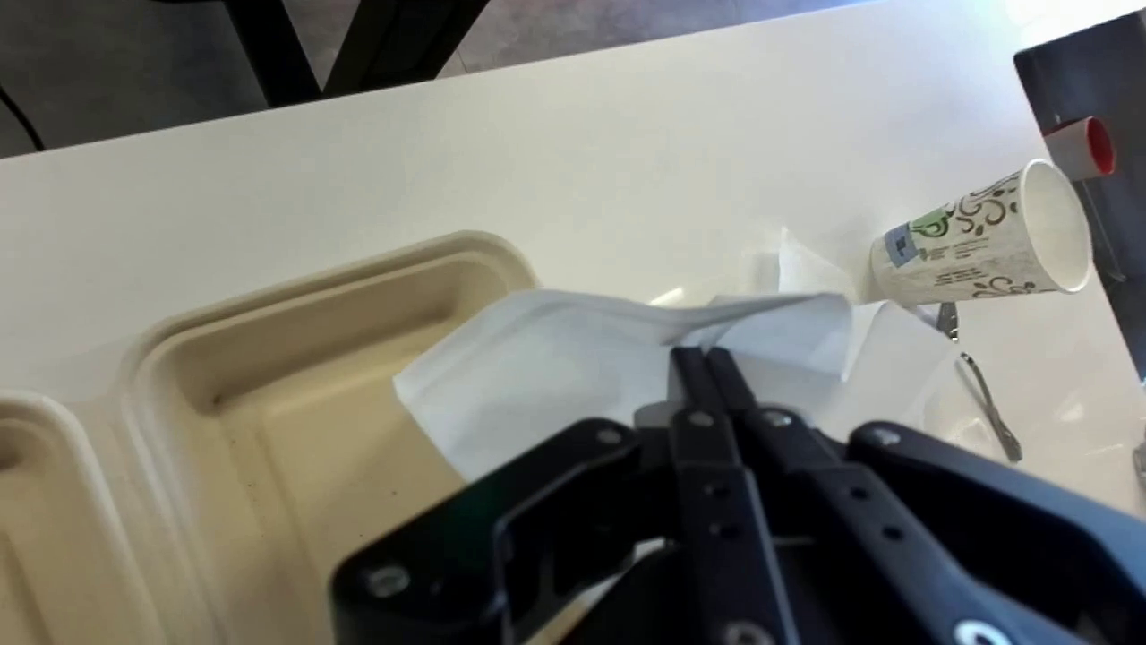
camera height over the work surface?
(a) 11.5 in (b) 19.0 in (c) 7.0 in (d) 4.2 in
(a)
